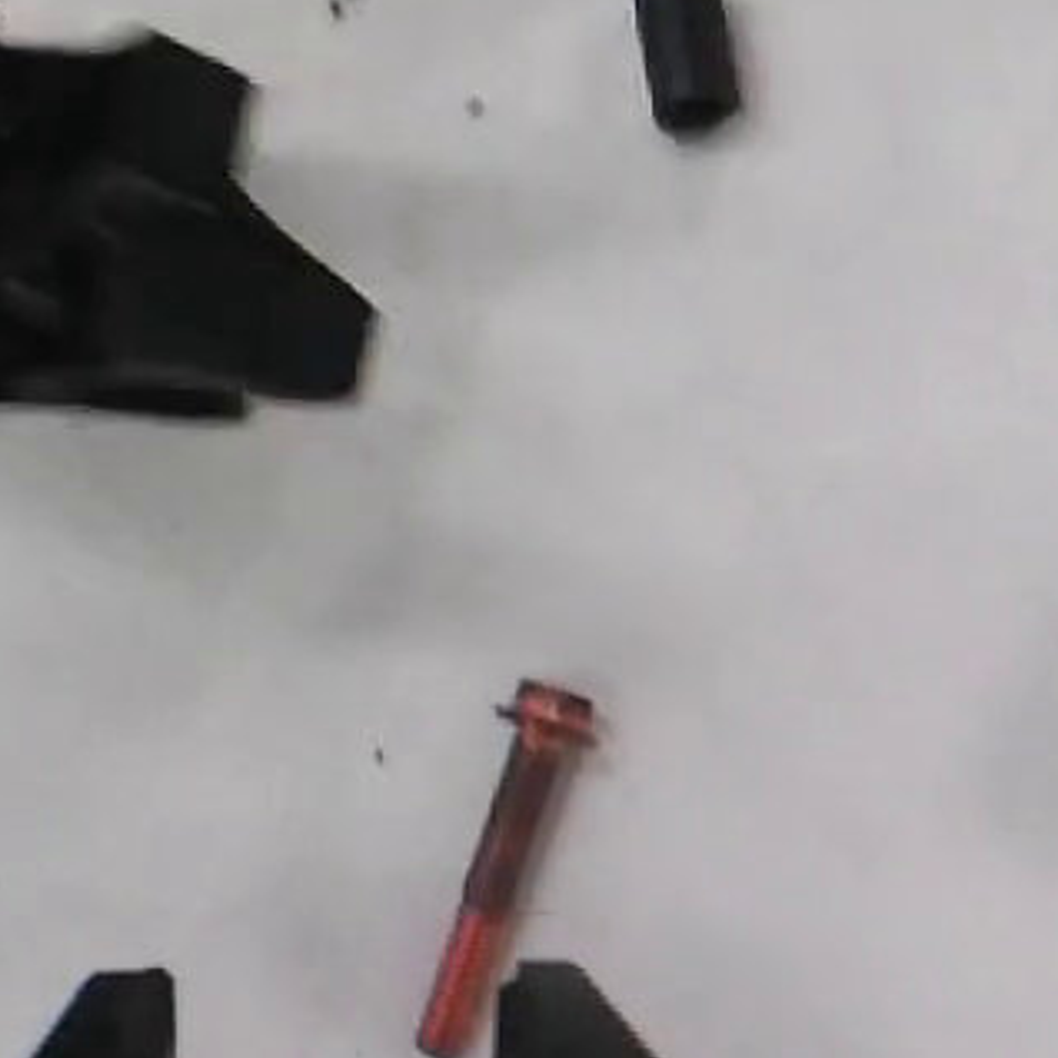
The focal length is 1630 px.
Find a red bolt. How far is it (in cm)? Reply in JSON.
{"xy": [504, 866], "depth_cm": 30.3}
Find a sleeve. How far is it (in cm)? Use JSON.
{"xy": [687, 38], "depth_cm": 31.4}
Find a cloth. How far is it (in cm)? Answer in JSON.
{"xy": [969, 687], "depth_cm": 28.8}
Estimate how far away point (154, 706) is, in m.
0.334
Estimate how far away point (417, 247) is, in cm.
33.7
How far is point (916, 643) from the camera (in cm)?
29.2
